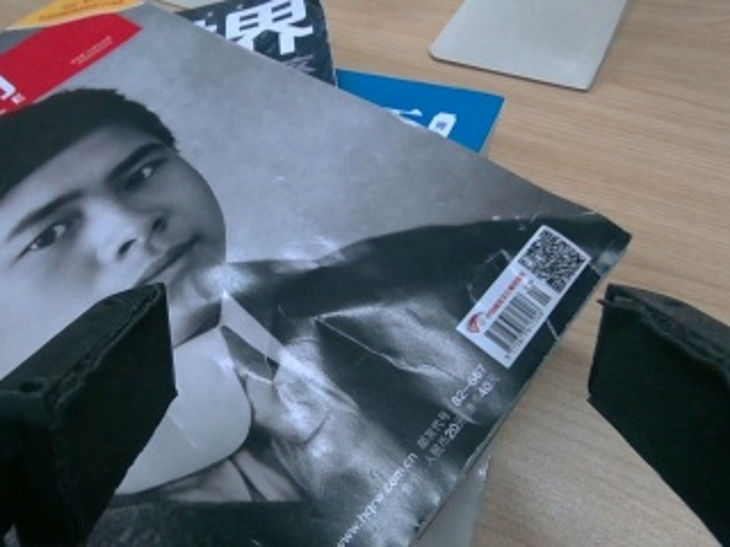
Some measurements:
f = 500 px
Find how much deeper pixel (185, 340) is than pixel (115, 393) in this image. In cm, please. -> approx. 5.5 centimeters
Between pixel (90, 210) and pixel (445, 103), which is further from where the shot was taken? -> pixel (445, 103)
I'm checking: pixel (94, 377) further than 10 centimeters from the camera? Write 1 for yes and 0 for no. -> 0
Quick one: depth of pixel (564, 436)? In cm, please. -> approx. 15.8 centimeters
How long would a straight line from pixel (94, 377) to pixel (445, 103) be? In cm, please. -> approx. 15.4 centimeters
